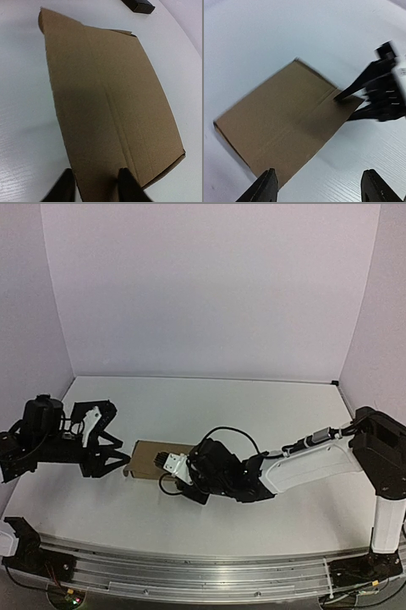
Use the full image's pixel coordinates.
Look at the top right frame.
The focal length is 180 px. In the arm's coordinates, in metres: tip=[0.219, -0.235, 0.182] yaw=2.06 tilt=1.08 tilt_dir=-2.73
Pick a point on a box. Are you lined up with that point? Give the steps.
Box: at (286, 120)
Spot straight below the gripper: (303, 192)
Gap right in the image ~ -0.031 m
Gap up in the image ~ 0.098 m
Image right, in the arm's axes = (cos(yaw), sin(yaw)) = (cos(2.06), sin(2.06)) = (-0.470, 0.883)
Image up, in the arm's axes = (-sin(yaw), cos(yaw)) = (-0.883, -0.470)
Move = gap right * image right + gap up * image up = -0.031 * (-0.470, 0.883) + 0.098 * (-0.883, -0.470) = (-0.072, -0.073) m
New position = tip + move = (0.219, -0.235) + (-0.072, -0.073) = (0.147, -0.308) m
Length of the move = sqrt((-0.072)**2 + (-0.073)**2) = 0.103 m
Lined up (within 0.02 m)? 0.103 >= 0.02, so no
